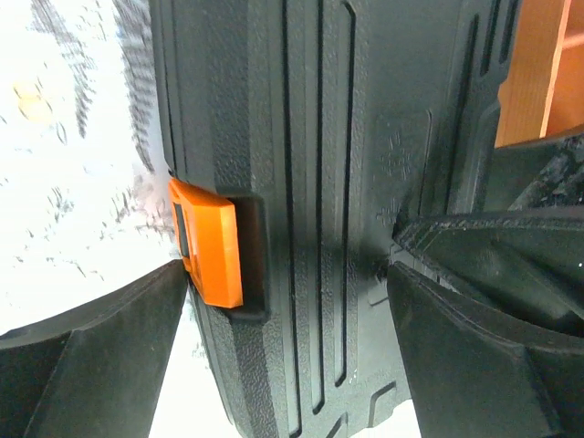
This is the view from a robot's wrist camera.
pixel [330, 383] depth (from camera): 5.9 inches
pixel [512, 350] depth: 2.5 inches
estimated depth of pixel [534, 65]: 8.3 inches
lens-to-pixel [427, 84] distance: 4.9 inches
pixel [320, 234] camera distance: 4.7 inches
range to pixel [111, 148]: 5.4 inches
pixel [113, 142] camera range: 5.4 inches
